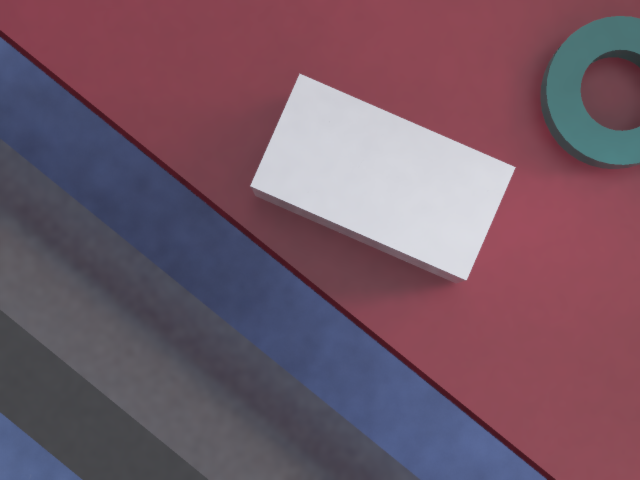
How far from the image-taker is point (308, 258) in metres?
0.686

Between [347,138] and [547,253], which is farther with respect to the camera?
[547,253]

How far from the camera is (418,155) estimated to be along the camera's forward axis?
638mm

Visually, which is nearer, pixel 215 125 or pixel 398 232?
pixel 398 232

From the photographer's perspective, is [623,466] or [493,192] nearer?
[493,192]

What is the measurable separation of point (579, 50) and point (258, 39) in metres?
0.128

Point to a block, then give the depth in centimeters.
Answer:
[381,180], 63.8 centimeters

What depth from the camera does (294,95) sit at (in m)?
0.640

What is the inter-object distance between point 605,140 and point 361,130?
101 mm

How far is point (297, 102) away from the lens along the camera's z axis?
0.639 metres

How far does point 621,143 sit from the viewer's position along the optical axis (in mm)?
669

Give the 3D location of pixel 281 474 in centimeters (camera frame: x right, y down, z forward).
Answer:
(-1.3, 8.0, 57.9)

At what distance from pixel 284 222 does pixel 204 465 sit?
247 millimetres

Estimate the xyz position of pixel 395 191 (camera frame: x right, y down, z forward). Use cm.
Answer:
(2.8, -1.8, 63.8)

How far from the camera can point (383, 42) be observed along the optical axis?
27.19 inches

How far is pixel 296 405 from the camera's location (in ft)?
3.387

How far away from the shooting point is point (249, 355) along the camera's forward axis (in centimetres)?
116.6

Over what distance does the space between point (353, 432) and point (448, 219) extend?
0.647 m
